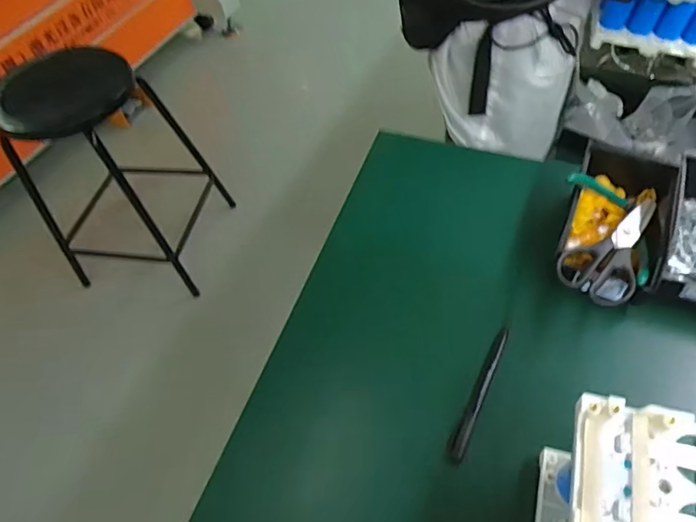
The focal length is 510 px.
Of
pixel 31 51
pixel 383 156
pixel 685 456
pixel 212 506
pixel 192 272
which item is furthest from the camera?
pixel 31 51

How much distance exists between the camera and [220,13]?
245.4 cm

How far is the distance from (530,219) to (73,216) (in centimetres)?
163.7

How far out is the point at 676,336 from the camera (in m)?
0.52

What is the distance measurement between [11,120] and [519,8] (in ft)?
3.51

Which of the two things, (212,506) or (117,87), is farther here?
(117,87)

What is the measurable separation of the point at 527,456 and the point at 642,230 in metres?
0.29

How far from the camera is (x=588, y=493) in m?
0.30

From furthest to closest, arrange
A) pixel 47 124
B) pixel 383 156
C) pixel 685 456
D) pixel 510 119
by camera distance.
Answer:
pixel 47 124 > pixel 510 119 > pixel 383 156 > pixel 685 456

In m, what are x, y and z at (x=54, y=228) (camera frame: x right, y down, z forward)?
(-0.766, -0.086, 1.398)

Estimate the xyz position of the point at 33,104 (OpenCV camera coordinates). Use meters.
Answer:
(-0.690, -0.347, 1.179)

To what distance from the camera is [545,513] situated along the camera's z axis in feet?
1.33

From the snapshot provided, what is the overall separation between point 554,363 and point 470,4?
1.869ft

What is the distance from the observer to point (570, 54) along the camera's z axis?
81.8 cm

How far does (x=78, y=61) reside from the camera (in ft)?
3.98

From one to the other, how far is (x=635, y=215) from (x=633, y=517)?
1.239ft

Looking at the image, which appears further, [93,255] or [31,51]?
[31,51]

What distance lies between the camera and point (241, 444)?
19.64 inches

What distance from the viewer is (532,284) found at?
0.56 meters

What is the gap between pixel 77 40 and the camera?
189.2 cm

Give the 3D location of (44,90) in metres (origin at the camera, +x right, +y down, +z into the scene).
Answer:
(-0.670, -0.381, 1.187)

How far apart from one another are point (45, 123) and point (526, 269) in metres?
1.14

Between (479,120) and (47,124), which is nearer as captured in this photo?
(479,120)
